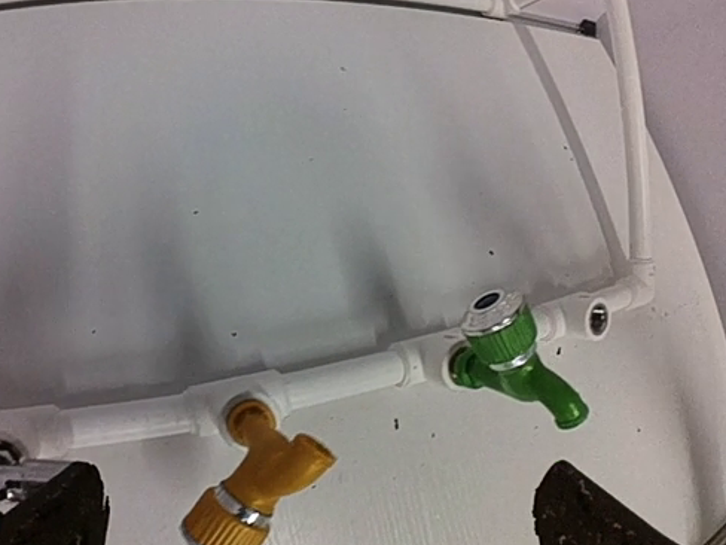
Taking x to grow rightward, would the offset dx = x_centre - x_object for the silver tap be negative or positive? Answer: positive
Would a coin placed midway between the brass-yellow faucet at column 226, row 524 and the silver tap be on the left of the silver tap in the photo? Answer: no
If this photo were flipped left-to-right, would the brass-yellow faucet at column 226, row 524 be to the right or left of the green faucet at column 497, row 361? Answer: right
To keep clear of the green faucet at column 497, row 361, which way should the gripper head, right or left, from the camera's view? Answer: left
